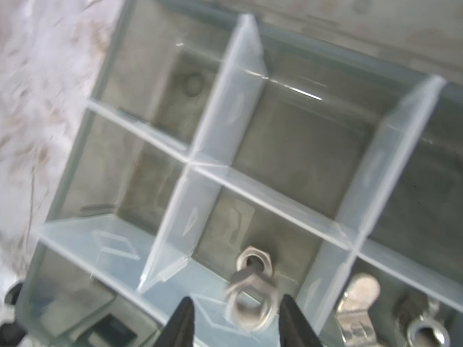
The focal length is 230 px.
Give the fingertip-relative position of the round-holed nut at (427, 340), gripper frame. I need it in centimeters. 9.2 right, then 2.8 down, then 0.5 forward
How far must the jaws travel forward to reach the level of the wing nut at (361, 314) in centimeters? 1.5
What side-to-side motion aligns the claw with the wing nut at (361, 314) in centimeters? 6.3 right
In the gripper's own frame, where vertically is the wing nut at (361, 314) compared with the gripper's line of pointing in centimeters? 2.4 down
